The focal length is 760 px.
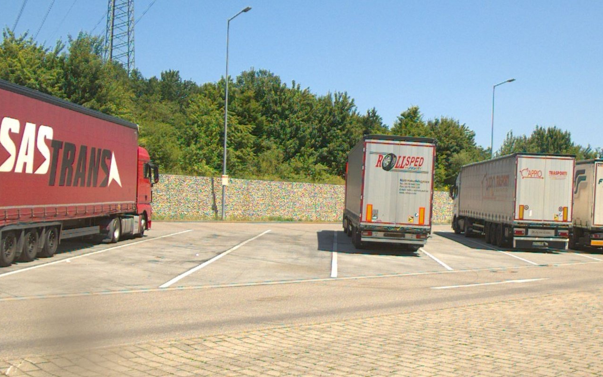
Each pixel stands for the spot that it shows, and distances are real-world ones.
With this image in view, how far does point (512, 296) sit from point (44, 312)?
822cm

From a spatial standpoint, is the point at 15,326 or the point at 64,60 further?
the point at 64,60

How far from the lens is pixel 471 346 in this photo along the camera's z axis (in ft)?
26.4

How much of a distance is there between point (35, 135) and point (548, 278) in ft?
43.3

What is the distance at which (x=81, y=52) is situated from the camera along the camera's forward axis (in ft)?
152

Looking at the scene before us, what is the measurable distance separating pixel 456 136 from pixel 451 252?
145 feet

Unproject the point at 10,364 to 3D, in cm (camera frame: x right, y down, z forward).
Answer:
(-251, 145, 669)

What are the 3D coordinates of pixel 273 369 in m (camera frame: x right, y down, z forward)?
(-0.24, 1.54, 6.77)

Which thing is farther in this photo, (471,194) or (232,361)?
(471,194)

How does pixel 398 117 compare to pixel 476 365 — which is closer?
pixel 476 365

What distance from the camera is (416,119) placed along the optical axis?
70208mm

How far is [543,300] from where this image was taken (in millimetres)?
12571

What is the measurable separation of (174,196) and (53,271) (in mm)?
29298

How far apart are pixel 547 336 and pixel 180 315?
5.21 meters

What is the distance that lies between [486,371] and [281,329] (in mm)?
2703

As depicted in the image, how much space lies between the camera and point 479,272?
68.8 feet

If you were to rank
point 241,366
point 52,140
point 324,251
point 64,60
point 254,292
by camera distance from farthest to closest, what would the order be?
1. point 64,60
2. point 324,251
3. point 52,140
4. point 254,292
5. point 241,366

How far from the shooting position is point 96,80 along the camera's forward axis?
46697 mm

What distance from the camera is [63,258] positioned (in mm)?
20586

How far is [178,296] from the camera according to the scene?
13813 mm

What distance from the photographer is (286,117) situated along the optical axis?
191ft

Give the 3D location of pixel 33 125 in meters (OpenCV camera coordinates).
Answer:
(-6.51, -1.44, 19.01)

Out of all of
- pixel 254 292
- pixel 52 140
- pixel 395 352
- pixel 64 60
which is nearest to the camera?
pixel 395 352
